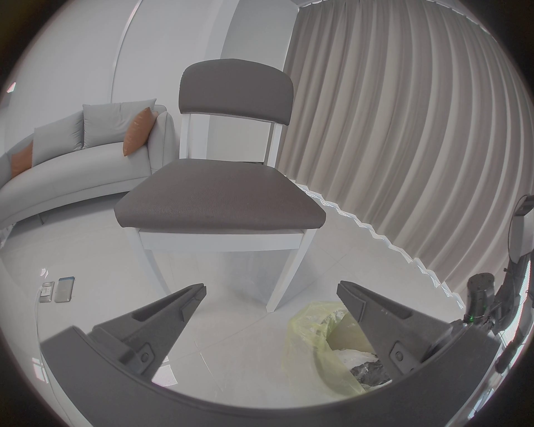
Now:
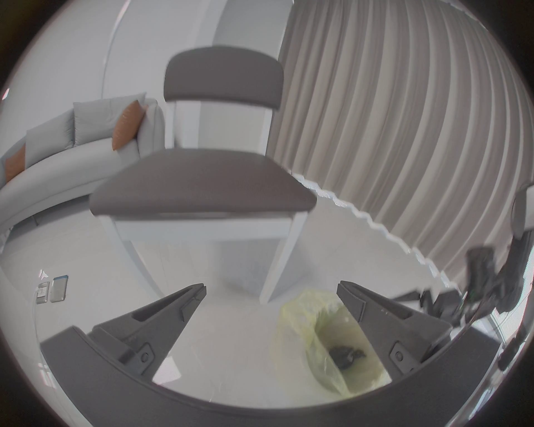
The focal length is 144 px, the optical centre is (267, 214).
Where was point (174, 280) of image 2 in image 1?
hidden
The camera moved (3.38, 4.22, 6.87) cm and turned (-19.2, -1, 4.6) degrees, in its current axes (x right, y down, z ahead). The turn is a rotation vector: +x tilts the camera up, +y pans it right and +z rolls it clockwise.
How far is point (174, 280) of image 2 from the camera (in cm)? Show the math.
Match in image 1: hidden, so can't triangulate
Estimated depth ≈ 39.9 cm
